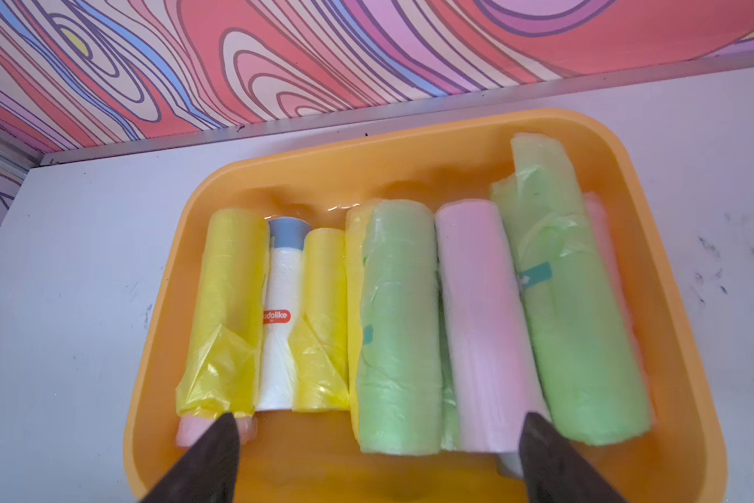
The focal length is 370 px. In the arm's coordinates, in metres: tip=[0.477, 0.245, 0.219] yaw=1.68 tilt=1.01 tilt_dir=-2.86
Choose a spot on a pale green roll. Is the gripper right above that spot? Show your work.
Pale green roll: pixel (585, 355)
Going straight down, the gripper lands at: (437, 445)
Error right in the picture ≈ 0.080 m
Error up in the picture ≈ 0.038 m
Picture right, in the arm's axes = (cos(yaw), sin(yaw)) = (cos(1.68), sin(1.68)) = (-0.109, 0.994)
Picture up, in the arm's axes = (-sin(yaw), cos(yaw)) = (-0.994, -0.109)
Move = error right × picture right + error up × picture up = 0.080 × (-0.109, 0.994) + 0.038 × (-0.994, -0.109) = (-0.046, 0.075) m
Target = tip + move = (0.477, 0.245) + (-0.046, 0.075) = (0.431, 0.320) m
Length of the move = √((-0.046)² + 0.075²) = 0.088 m
Lined up (within 0.02 m)? 0.088 ≥ 0.02, so no
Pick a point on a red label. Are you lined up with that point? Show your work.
Red label: pixel (271, 316)
Going straight down, the gripper lands at: (437, 445)
Error right in the picture ≈ -0.132 m
Error up in the picture ≈ 0.084 m
Picture right, in the arm's axes = (cos(yaw), sin(yaw)) = (cos(1.68), sin(1.68)) = (-0.109, 0.994)
Picture up, in the arm's axes = (-sin(yaw), cos(yaw)) = (-0.994, -0.109)
Move = error right × picture right + error up × picture up = -0.132 × (-0.109, 0.994) + 0.084 × (-0.994, -0.109) = (-0.069, -0.140) m
Target = tip + move = (0.477, 0.245) + (-0.069, -0.140) = (0.408, 0.105) m
Length of the move = √((-0.069)² + (-0.140)²) = 0.156 m
Lined up (within 0.02 m)? 0.156 ≥ 0.02, so no
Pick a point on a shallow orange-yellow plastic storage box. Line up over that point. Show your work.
Shallow orange-yellow plastic storage box: pixel (312, 487)
Going straight down, the gripper lands at: (437, 445)
Error right in the picture ≈ -0.097 m
Error up in the picture ≈ -0.024 m
Picture right, in the arm's axes = (cos(yaw), sin(yaw)) = (cos(1.68), sin(1.68)) = (-0.109, 0.994)
Picture up, in the arm's axes = (-sin(yaw), cos(yaw)) = (-0.994, -0.109)
Move = error right × picture right + error up × picture up = -0.097 × (-0.109, 0.994) + (-0.024) × (-0.994, -0.109) = (0.034, -0.094) m
Target = tip + move = (0.477, 0.245) + (0.034, -0.094) = (0.511, 0.151) m
Length of the move = √(0.034² + (-0.094)²) = 0.100 m
Lined up before the move (within 0.02 m)? 0.100 ≥ 0.02, so no
